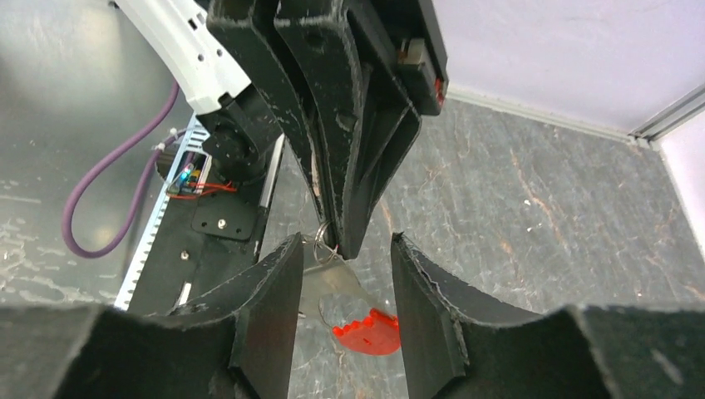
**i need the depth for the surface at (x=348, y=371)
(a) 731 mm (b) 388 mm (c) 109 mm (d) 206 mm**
b

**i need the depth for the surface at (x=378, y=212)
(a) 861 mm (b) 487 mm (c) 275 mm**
b

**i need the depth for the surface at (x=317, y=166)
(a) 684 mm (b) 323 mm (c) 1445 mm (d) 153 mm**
d

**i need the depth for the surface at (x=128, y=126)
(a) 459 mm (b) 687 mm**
a

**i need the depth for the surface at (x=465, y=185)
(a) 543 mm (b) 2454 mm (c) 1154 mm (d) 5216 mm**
a

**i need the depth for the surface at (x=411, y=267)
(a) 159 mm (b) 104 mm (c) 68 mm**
b

